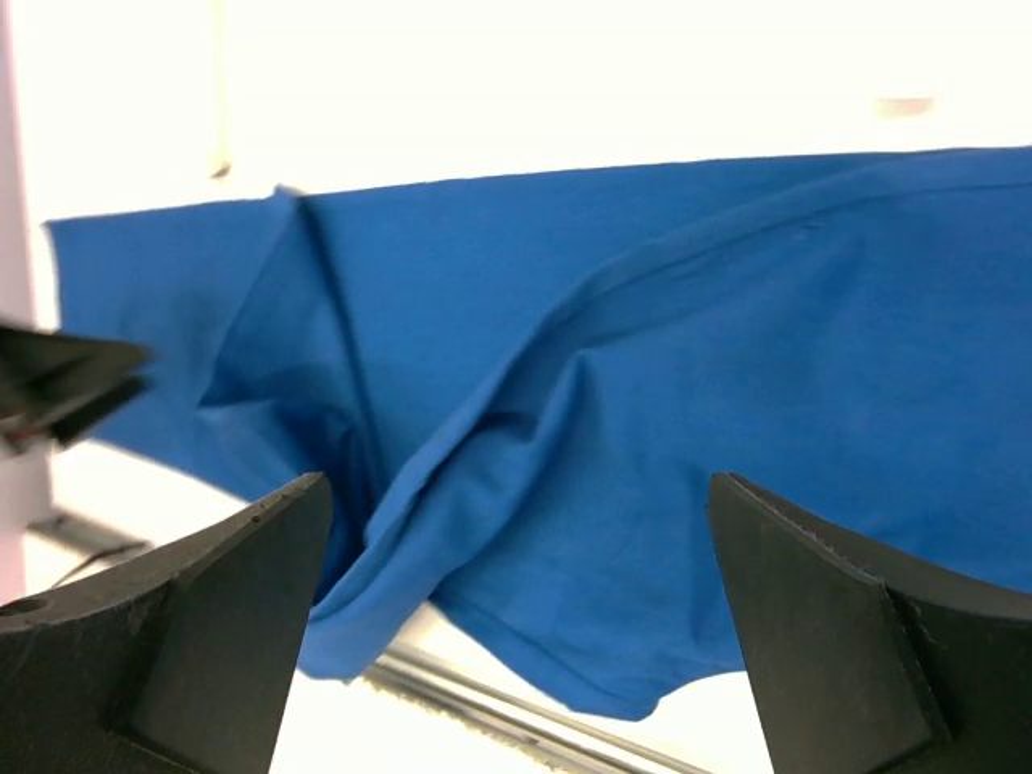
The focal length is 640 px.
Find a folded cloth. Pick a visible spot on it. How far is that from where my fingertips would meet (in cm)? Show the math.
Where the fingertips would meet: at (515, 490), depth ≈ 14.9 cm
Folded cloth: at (728, 323), depth ≈ 30.1 cm
Forward = object depth - fingertip depth = 30.1 - 14.9 = 15.2 cm
Right of the fingertips ≈ 9.9 cm
Down from the fingertips ≈ -5.6 cm
Distance = √(forward² + right² + down²) = √(15.2² + 9.9² + (-5.6)²) = 19.0 cm
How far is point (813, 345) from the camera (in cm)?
28.3
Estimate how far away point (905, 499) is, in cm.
27.2
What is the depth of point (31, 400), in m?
0.387
